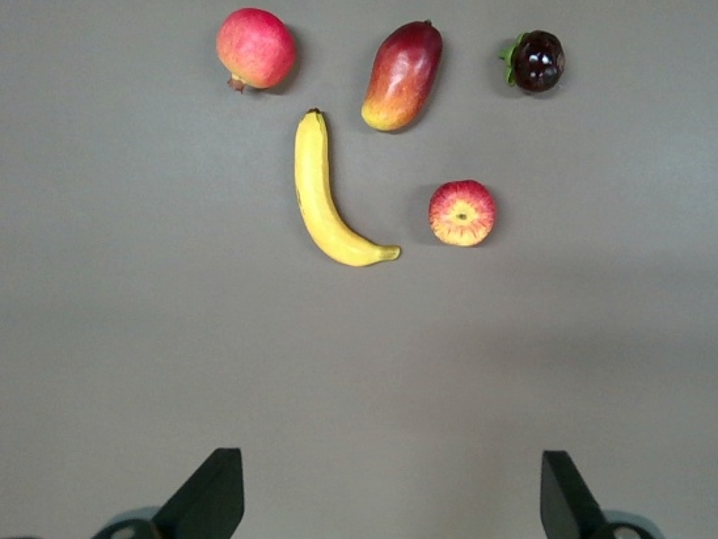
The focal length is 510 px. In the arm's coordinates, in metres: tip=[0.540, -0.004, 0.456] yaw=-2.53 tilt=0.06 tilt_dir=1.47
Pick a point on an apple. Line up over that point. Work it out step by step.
Apple: at (461, 207)
Where the gripper would land: (429, 285)
Offset right in the picture ≈ 0.038 m
Offset up in the picture ≈ 0.093 m
Picture right, in the arm's axes = (cos(yaw), sin(yaw)) = (cos(-2.53), sin(-2.53)) = (-0.819, -0.574)
Picture up, in the arm's axes = (-sin(yaw), cos(yaw)) = (0.574, -0.819)
Move = offset right × picture right + offset up × picture up = 0.038 × (-0.819, -0.574) + 0.093 × (0.574, -0.819) = (0.022, -0.098) m
New position = tip + move = (0.540, -0.004) + (0.022, -0.098) = (0.562, -0.102) m
Length of the move = √(0.022² + (-0.098)²) = 0.100 m
Lined up before the move (within 0.02 m)? 0.100 ≥ 0.02, so no
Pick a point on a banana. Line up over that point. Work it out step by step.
Banana: at (347, 247)
Where the gripper would land: (429, 285)
Offset right in the picture ≈ -0.092 m
Offset up in the picture ≈ 0.051 m
Picture right, in the arm's axes = (cos(yaw), sin(yaw)) = (cos(-2.53), sin(-2.53)) = (-0.819, -0.574)
Picture up, in the arm's axes = (-sin(yaw), cos(yaw)) = (0.574, -0.819)
Move = offset right × picture right + offset up × picture up = -0.092 × (-0.819, -0.574) + 0.051 × (0.574, -0.819) = (0.105, 0.011) m
New position = tip + move = (0.540, -0.004) + (0.105, 0.011) = (0.645, 0.007) m
Length of the move = √(0.105² + 0.011²) = 0.106 m
Lined up before the move (within 0.02 m)? 0.106 ≥ 0.02, so no
